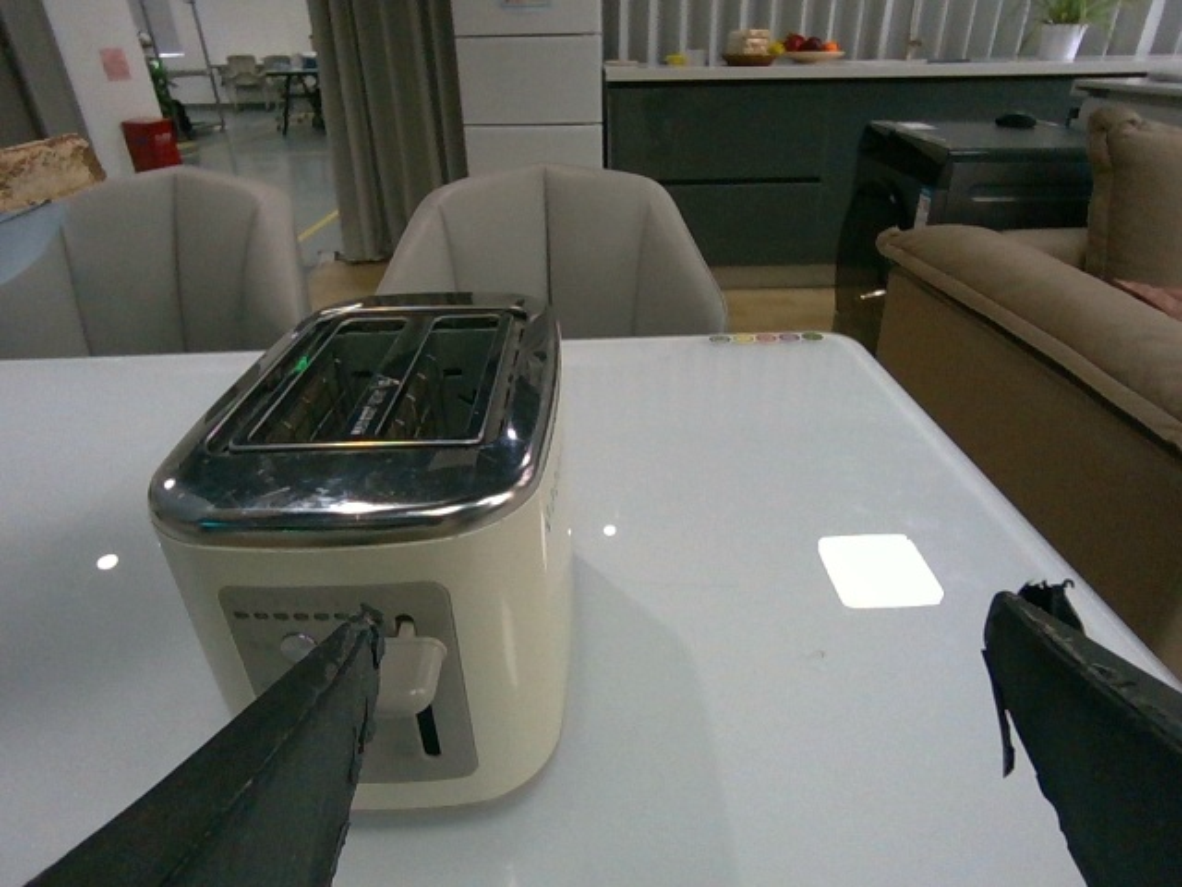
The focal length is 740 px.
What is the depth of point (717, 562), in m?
0.522
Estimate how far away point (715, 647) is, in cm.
45.2
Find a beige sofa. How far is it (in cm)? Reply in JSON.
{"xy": [1035, 315], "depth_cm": 118.0}
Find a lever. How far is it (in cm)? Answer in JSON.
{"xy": [416, 666], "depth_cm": 25.6}
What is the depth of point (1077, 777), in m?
0.083
